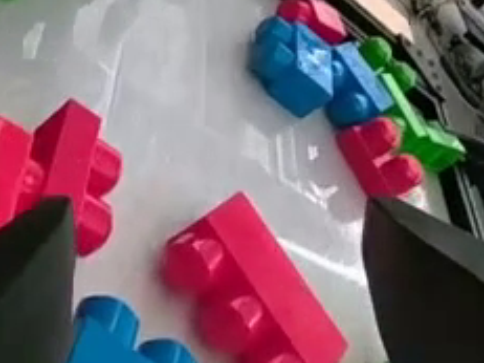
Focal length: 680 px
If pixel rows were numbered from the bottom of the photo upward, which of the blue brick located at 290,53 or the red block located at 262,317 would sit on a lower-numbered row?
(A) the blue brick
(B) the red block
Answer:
(B) the red block
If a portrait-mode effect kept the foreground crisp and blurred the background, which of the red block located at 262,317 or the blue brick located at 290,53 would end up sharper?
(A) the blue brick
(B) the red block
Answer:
(B) the red block
